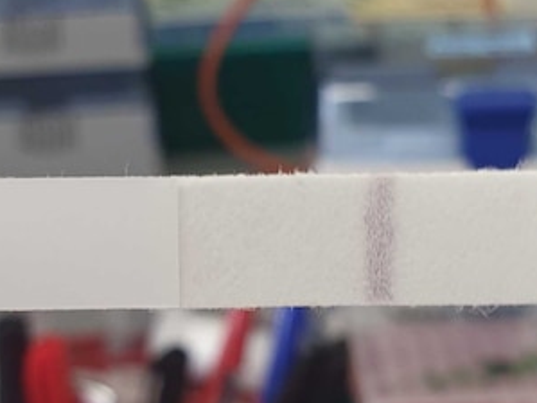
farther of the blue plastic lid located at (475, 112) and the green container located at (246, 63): green container
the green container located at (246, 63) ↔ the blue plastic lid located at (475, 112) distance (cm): 17.3
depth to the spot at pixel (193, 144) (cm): 89.3
